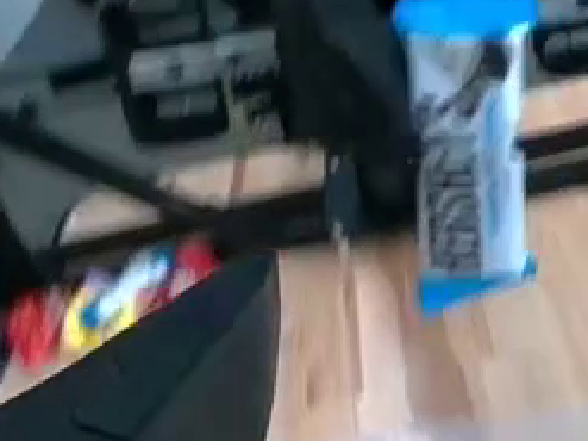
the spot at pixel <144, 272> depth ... 73.9 cm
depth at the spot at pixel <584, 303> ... 57.8 cm
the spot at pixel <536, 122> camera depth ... 76.7 cm
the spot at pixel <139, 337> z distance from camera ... 8.0 cm
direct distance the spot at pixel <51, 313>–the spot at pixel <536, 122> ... 50.2 cm
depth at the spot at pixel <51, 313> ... 73.8 cm
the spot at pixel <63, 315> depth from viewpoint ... 73.2 cm
